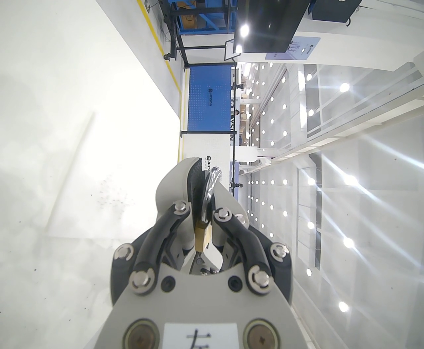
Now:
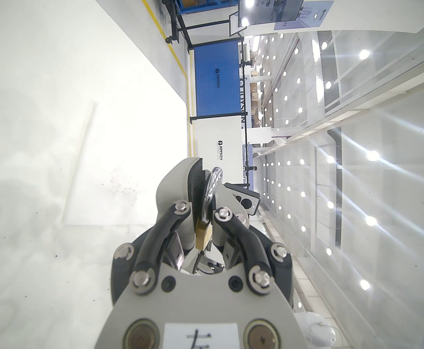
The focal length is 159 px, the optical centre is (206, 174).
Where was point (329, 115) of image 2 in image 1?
[310, 140]
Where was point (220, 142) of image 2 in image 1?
[208, 157]
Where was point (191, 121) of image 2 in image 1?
[182, 135]
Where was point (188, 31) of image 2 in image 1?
[186, 51]
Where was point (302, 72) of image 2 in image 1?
[288, 99]
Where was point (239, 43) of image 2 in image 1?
[232, 67]
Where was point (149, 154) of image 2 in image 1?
[142, 165]
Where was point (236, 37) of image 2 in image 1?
[230, 62]
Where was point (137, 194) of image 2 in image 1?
[125, 206]
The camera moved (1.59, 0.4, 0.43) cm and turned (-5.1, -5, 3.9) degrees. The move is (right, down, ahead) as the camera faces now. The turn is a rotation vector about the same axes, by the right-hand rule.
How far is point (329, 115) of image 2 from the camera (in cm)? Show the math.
Same point in image 1: (310, 140)
Lens distortion: too large to triangulate
Estimated depth ≈ 384.7 cm
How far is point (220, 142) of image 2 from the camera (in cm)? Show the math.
Same point in image 1: (208, 157)
Lens distortion: small
With the camera's turn undone = (208, 157) rotated by (5.1, 5, -3.9) degrees = (220, 142)
Shift in x = 220 − 220 = 0 px, too small to triangulate
Estimated depth ≈ 322.3 cm
